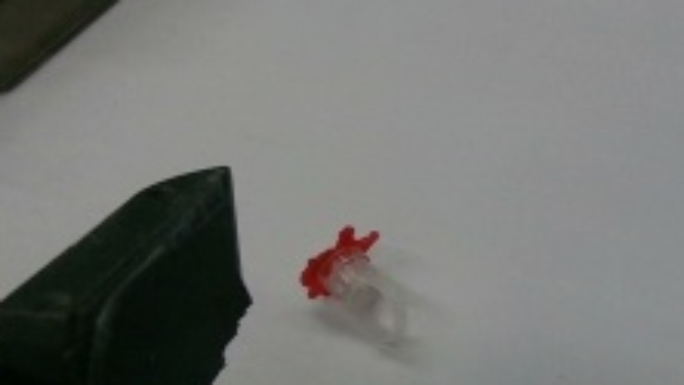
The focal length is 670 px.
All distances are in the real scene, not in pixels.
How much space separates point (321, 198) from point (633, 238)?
11.1 cm

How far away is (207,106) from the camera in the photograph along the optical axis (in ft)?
0.970

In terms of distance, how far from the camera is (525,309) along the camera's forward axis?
0.668 feet

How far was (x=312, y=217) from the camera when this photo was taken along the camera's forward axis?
244 millimetres

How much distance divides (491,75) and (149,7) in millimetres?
182

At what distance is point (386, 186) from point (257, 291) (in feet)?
0.193

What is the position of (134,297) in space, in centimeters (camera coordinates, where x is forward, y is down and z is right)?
(7.1, 1.0, -2.0)

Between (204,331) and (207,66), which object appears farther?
(207,66)

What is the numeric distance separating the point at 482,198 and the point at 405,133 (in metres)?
0.046

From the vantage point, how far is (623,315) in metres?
0.195

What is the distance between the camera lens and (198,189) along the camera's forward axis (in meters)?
0.087

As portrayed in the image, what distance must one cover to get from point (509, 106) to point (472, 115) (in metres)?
0.016

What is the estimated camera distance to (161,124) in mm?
292

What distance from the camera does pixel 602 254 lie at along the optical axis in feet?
0.694

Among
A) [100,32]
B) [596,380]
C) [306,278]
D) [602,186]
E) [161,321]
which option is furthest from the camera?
[100,32]

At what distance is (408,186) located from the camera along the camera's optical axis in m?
0.246

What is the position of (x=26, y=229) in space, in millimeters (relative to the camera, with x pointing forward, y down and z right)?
(264, 13, -111)

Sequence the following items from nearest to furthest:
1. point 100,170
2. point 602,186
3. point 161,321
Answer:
1. point 161,321
2. point 602,186
3. point 100,170

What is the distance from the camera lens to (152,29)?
0.342 meters

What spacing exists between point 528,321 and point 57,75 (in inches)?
9.50

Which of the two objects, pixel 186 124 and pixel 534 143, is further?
pixel 186 124

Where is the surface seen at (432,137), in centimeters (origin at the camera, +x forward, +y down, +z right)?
(26.1, -2.2, 3.6)

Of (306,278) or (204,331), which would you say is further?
(306,278)
